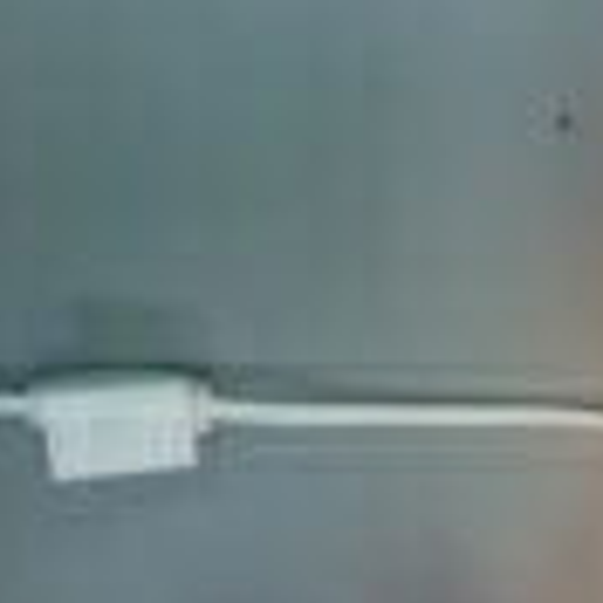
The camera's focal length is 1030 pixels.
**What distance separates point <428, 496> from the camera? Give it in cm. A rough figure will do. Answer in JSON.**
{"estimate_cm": 35}

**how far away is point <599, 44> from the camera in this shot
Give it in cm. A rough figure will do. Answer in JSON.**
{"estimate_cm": 31}

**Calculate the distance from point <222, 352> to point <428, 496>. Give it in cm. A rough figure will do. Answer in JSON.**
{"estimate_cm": 9}

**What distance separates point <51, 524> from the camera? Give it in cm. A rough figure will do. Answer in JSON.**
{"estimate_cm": 36}

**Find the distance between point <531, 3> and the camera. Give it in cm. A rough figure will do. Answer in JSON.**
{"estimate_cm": 30}

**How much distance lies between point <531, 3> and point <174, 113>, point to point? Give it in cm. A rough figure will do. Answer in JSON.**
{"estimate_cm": 11}

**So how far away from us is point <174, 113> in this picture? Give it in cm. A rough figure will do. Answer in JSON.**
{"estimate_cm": 32}

